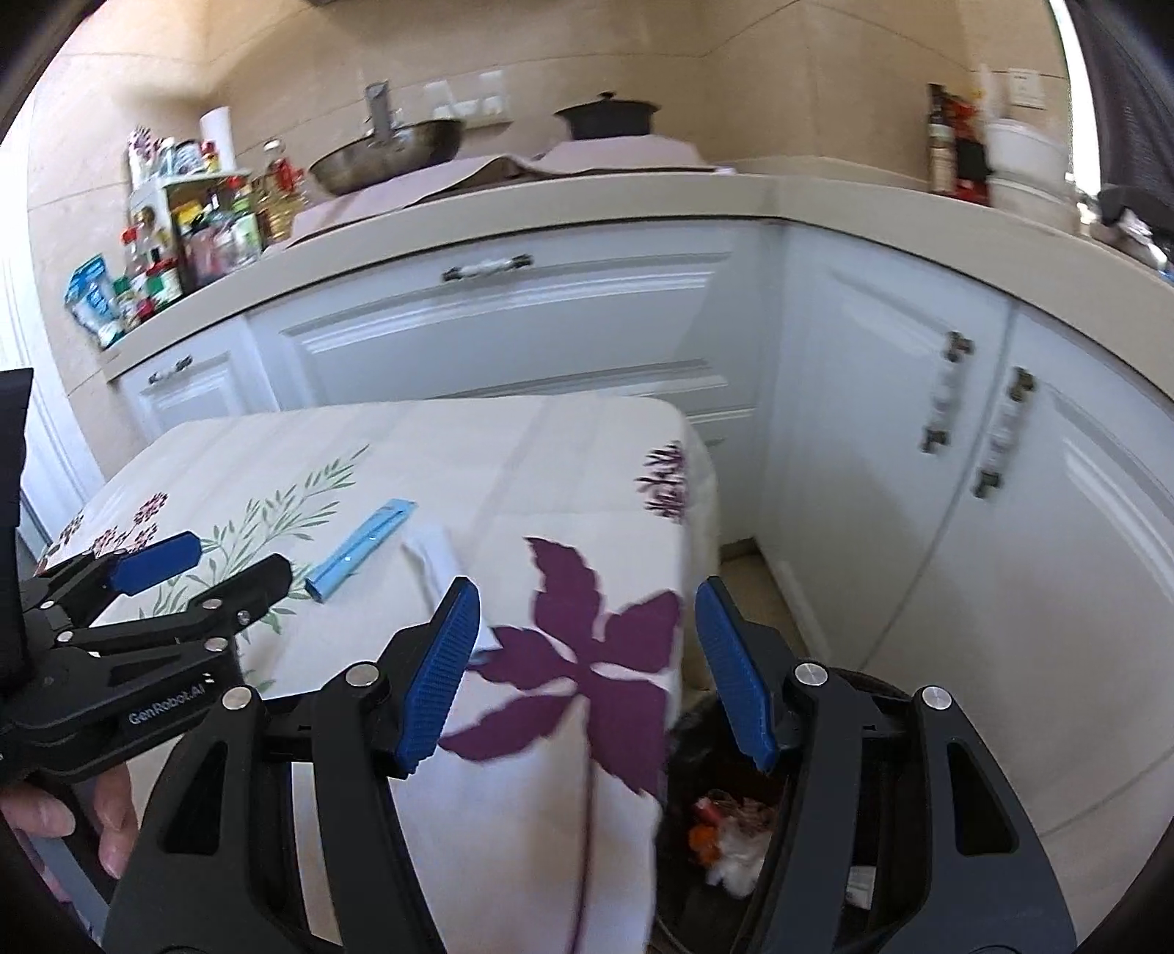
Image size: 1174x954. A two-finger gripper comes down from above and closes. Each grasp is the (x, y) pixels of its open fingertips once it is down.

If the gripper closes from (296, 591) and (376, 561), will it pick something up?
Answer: No

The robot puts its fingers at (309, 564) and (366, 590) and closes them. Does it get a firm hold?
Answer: Yes

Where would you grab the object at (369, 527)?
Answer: [[329, 546], [379, 569]]

